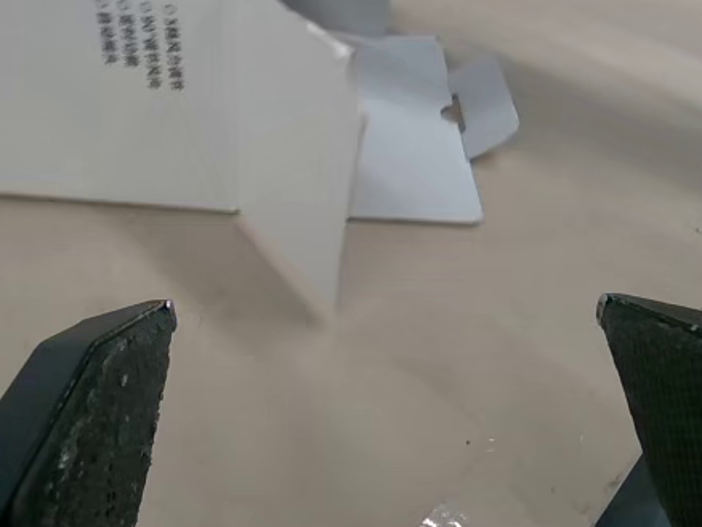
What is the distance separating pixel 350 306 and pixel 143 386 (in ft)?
0.33

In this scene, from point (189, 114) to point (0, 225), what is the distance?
0.07 m

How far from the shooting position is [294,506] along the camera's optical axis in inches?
5.40

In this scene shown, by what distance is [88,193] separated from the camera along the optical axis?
0.665 ft

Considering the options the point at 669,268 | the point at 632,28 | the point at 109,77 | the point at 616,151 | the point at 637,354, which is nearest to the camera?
the point at 637,354

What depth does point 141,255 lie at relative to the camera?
188 mm

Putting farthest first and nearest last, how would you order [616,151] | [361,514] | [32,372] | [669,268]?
[616,151]
[669,268]
[361,514]
[32,372]

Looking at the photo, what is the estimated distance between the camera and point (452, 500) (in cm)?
14.4

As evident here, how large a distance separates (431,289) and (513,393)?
0.135 feet

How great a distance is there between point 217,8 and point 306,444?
112mm

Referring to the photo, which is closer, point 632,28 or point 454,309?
point 454,309

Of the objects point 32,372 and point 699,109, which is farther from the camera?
point 699,109

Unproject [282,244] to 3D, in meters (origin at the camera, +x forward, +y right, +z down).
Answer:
(0.194, -0.021, -0.006)

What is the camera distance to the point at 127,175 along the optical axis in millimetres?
199

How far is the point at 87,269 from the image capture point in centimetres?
18.1

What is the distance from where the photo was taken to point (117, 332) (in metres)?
0.08

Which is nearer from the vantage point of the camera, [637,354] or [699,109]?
[637,354]

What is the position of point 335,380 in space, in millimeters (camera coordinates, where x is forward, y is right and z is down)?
(163, -4, 30)

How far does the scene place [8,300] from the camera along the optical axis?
170 mm

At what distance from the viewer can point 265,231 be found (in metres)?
0.20

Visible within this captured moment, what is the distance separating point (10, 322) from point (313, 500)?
0.09 m

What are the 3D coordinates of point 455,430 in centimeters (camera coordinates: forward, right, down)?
(15.7, 2.6, 4.2)

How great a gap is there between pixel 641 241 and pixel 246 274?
14.2cm
